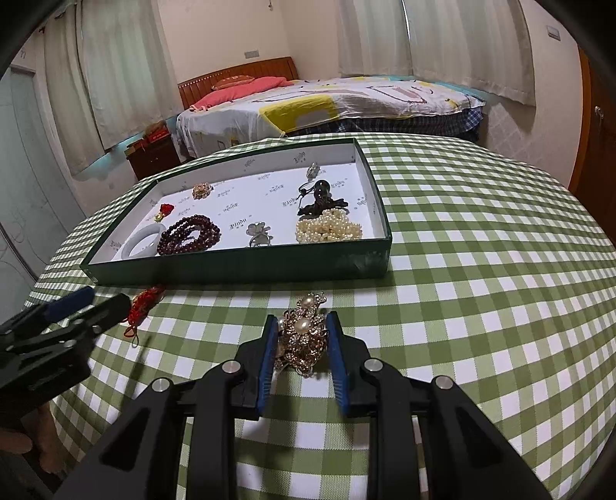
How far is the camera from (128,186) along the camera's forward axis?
1.947m

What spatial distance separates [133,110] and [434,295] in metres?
2.665

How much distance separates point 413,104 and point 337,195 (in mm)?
818

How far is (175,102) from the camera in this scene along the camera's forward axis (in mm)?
1686

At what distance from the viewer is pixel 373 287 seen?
0.153 m

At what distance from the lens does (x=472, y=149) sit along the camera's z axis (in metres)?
0.361

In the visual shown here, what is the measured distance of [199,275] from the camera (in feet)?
0.569

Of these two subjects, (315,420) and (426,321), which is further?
(426,321)

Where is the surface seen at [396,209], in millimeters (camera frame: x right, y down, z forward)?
(93, -53, 212)

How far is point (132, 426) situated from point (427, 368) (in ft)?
0.445

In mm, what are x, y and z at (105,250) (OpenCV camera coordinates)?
(-261, -18, 235)

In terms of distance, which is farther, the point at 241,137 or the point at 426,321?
the point at 241,137

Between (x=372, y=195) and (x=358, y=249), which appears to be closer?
(x=358, y=249)

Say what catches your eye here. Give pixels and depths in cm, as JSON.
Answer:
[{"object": "green tray", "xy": [238, 265], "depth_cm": 16.0}, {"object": "pearl brooch", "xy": [303, 339], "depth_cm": 12.1}]

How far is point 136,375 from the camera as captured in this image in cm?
12.9

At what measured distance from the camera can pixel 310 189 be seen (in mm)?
259

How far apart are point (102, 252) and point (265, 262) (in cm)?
25.1

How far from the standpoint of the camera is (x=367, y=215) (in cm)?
20.7
